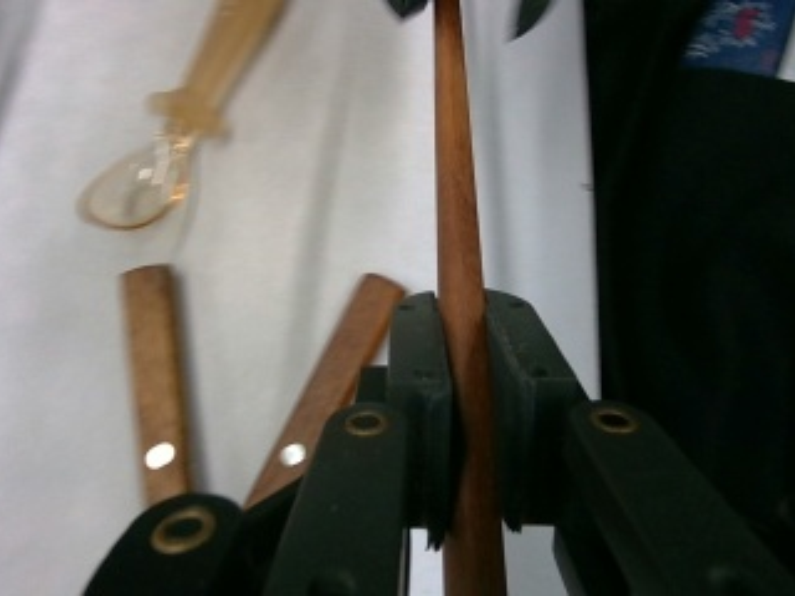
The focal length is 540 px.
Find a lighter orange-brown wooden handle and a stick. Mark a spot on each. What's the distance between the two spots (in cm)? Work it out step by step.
Lighter orange-brown wooden handle: pixel (150, 296), depth: about 17.0 cm
Stick: pixel (473, 552), depth: about 7.5 cm
Difference in the image plane: about 9.8 cm
Depth difference = 17.0 - 7.5 = 9.5 cm
Straight-line distance = sqrt(difference in the image plane^2 + depth difference^2) = sqrt(9.8^2 + 9.5^2) = 13.6 cm
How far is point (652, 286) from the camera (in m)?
0.237
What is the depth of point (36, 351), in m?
0.173
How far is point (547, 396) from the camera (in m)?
0.074
